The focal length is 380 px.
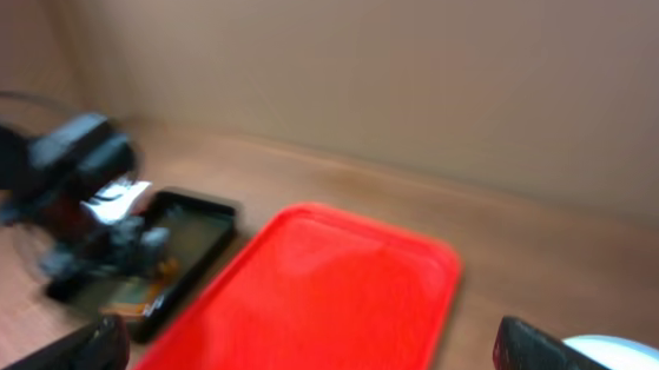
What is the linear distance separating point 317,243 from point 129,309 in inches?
11.26

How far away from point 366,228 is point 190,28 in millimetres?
581

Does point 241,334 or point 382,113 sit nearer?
point 241,334

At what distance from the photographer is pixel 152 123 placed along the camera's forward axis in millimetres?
1025

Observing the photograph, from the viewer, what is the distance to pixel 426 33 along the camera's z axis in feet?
2.024

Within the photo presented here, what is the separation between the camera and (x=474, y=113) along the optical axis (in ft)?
2.143

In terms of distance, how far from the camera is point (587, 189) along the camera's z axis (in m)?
0.639

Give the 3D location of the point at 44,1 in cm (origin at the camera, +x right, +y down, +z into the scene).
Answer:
(-67.9, -43.7, 87.9)

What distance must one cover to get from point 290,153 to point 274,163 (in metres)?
0.050

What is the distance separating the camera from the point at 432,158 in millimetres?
734

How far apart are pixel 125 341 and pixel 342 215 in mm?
563

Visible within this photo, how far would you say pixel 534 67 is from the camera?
1.894 ft

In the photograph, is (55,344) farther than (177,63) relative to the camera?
No

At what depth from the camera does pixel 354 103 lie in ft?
2.440

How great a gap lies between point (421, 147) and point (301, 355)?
442mm

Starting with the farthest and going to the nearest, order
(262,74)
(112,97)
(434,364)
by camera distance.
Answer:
(112,97) > (262,74) > (434,364)

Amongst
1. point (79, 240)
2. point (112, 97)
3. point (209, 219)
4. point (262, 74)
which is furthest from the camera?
point (112, 97)

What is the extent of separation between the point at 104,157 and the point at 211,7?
0.518 m

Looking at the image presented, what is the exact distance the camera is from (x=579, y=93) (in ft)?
1.872

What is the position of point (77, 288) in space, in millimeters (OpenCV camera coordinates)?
(-365, 149, 529)

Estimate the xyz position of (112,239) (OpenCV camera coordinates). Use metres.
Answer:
(-0.248, 0.063, 0.423)

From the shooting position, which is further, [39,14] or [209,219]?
[39,14]

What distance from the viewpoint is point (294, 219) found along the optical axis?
2.165ft
